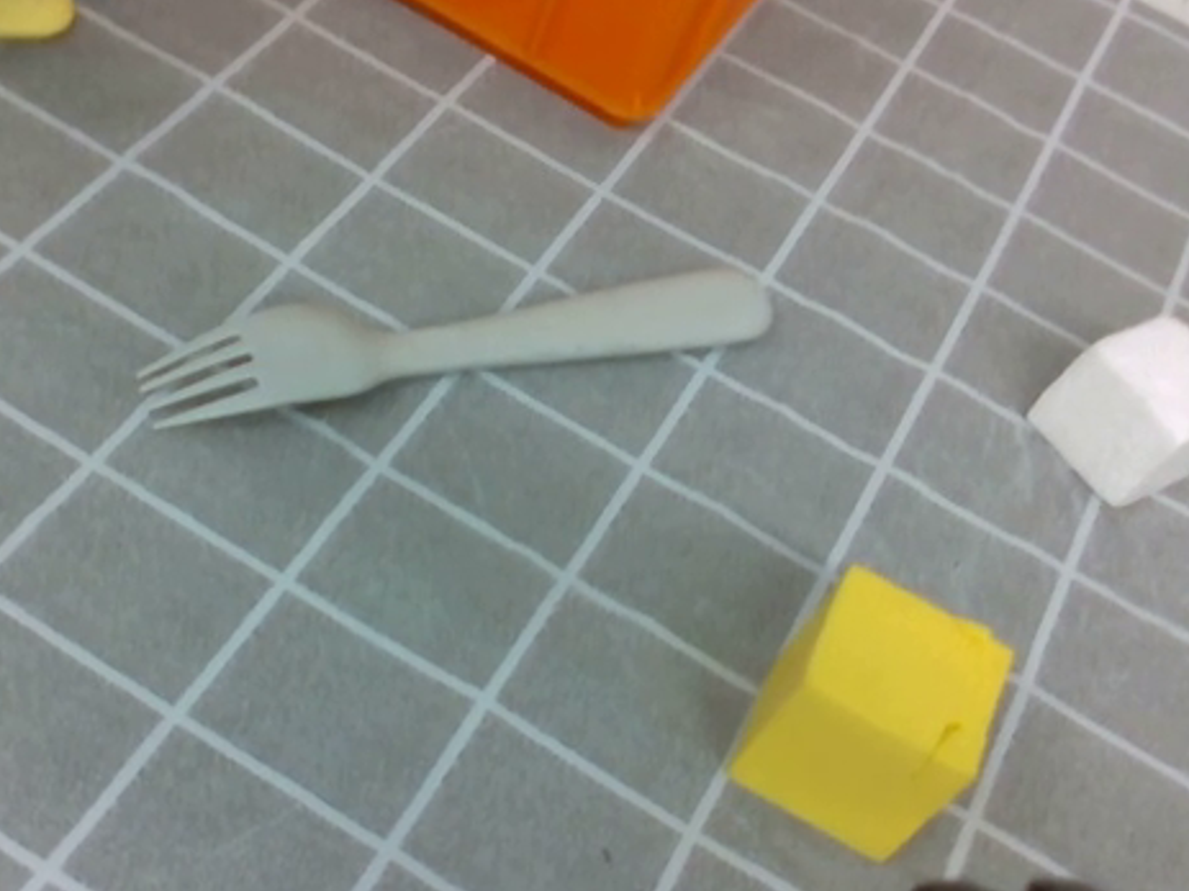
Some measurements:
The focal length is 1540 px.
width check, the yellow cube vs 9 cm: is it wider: no
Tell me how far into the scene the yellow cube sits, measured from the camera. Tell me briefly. Looks like 28.5 cm.
